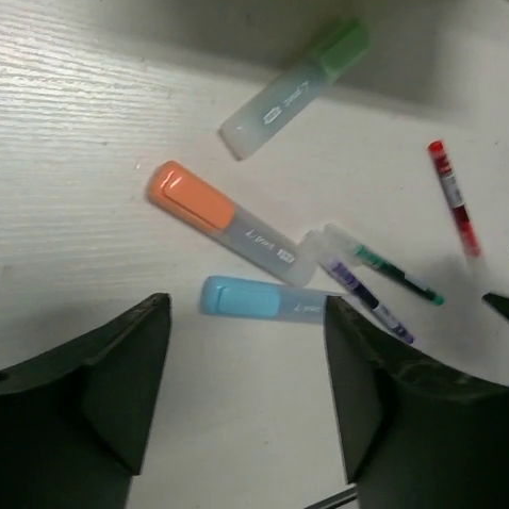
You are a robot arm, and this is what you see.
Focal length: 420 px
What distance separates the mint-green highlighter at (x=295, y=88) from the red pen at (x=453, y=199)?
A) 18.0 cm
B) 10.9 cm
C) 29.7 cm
A)
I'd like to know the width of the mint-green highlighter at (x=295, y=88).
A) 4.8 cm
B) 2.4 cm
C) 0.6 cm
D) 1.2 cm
B)
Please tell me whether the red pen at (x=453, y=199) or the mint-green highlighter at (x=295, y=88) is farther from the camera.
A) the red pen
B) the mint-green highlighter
A)
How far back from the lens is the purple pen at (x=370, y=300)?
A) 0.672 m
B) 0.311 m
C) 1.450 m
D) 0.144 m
B)
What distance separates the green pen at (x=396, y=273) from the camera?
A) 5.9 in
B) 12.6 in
B)
